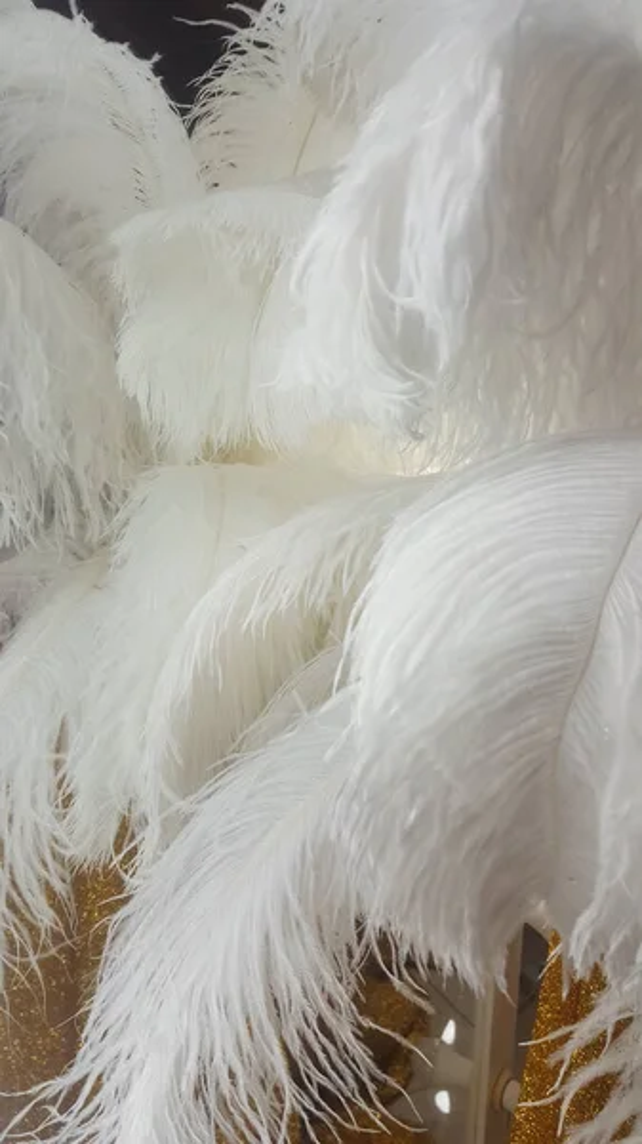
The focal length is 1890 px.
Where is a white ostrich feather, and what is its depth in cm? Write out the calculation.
Location: (149, 637)
Opposite edges: (103, 855), (233, 466)
Span in pixels = sqrt((233 - 103)^2 + (855 - 466)^2) = 410 px
Physical span: about 27.0 cm
Depth = focal length * physical span / span in pixels = 1890 * 27.0 / 410 = 124.5 cm
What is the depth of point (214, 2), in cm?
147.2
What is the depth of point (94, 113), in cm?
133.1
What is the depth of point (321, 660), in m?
1.20
